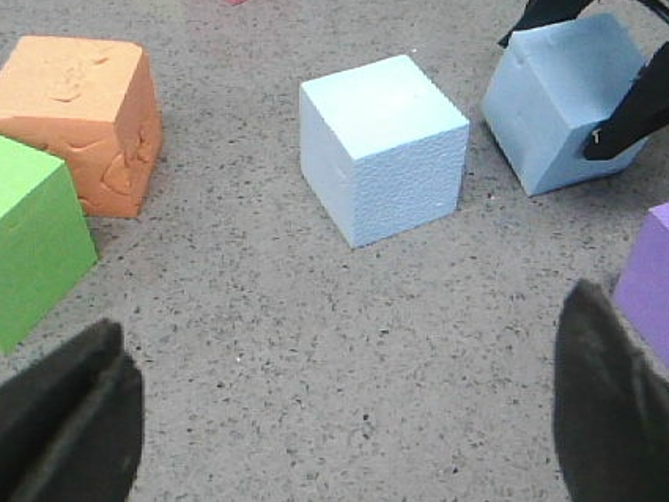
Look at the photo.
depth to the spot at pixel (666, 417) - 9 cm
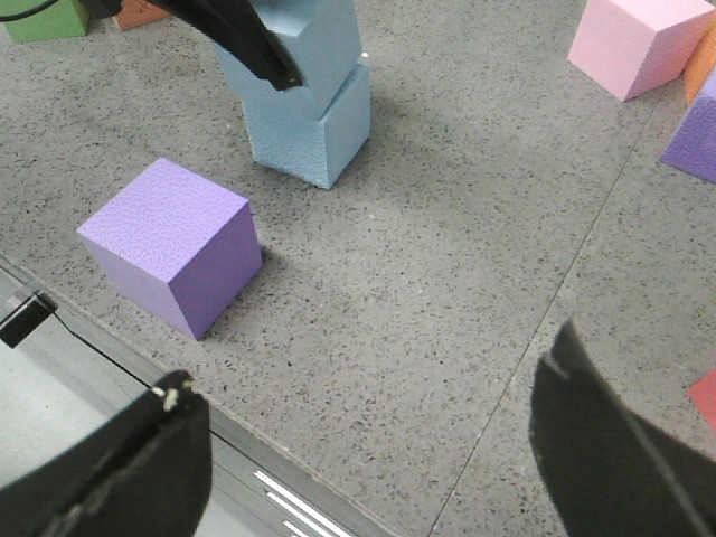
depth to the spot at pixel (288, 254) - 34 cm
